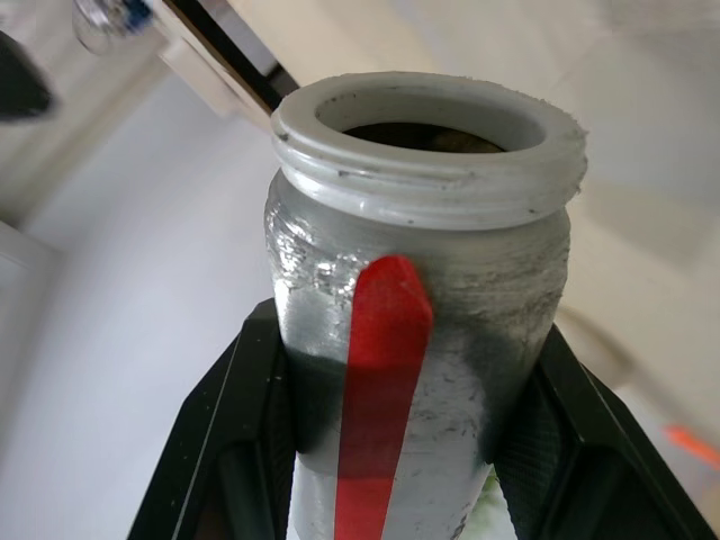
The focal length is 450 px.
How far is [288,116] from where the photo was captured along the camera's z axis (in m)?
0.061

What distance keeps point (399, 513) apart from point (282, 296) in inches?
1.80

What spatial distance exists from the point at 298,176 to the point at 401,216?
1.5cm

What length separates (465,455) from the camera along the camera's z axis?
7.1 centimetres

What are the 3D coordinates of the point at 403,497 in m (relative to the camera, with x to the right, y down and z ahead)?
(0.008, 0.039, 0.075)

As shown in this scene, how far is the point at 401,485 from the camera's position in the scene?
0.240 feet

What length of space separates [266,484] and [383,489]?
0.022 metres

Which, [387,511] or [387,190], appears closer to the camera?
[387,190]

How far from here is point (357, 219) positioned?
5.6cm

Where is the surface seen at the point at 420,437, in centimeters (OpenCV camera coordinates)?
(0.9, 2.5, 6.6)

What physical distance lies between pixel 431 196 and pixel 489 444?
0.150 feet

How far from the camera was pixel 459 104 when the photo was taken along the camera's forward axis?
0.223 feet

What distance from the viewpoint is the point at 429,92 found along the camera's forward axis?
6.7cm

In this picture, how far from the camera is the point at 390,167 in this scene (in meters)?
0.051

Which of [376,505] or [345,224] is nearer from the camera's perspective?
[345,224]

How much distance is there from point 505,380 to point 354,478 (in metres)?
0.030

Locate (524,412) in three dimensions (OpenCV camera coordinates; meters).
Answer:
(0.027, 0.023, 0.070)

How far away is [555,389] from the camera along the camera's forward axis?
6.5cm

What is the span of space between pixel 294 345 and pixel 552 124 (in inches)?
1.94

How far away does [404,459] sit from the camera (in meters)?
0.069
